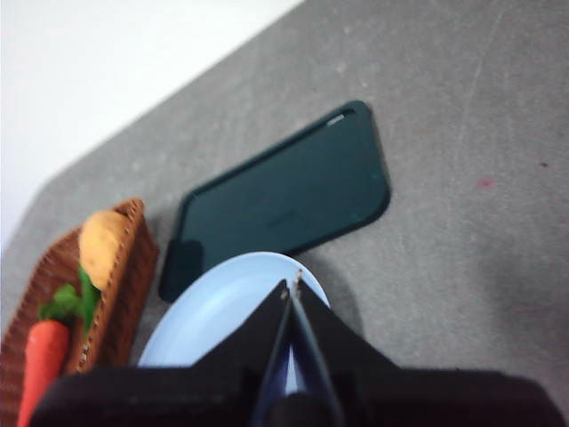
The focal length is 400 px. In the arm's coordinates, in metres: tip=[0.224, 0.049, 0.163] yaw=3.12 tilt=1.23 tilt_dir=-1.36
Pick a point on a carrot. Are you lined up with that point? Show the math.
Carrot: at (48, 337)
Where the gripper would land if lowered vertically: below the image
Error right in the image ≈ -0.398 m
Error up in the image ≈ 0.154 m
Image right, in the arm's axes = (cos(yaw), sin(yaw)) = (cos(3.12), sin(3.12)) = (-1.000, 0.022)
Image up, in the arm's axes = (-sin(yaw), cos(yaw)) = (-0.022, -1.000)
Move = error right × image right + error up × image up = -0.398 × (-1.000, 0.022) + 0.154 × (-0.022, -1.000) = (0.395, -0.163) m
Target = tip + move = (0.224, 0.049) + (0.395, -0.163) = (0.619, -0.114) m
Distance to move = √(0.395² + (-0.163)²) = 0.427 m
Lined up (within 0.02 m)? 0.427 ≥ 0.02, so no
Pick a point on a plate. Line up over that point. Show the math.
Plate: at (222, 298)
Where the gripper would land if lowered vertically: below the image
Error right in the image ≈ -0.165 m
Error up in the image ≈ 0.139 m
Image right, in the arm's axes = (cos(yaw), sin(yaw)) = (cos(3.12), sin(3.12)) = (-1.000, 0.022)
Image up, in the arm's axes = (-sin(yaw), cos(yaw)) = (-0.022, -1.000)
Move = error right × image right + error up × image up = -0.165 × (-1.000, 0.022) + 0.139 × (-0.022, -1.000) = (0.162, -0.143) m
Target = tip + move = (0.224, 0.049) + (0.162, -0.143) = (0.386, -0.094) m
Distance to move = √(0.162² + (-0.143)²) = 0.216 m
Lined up before the move (within 0.02 m)? 0.216 ≥ 0.02, so no
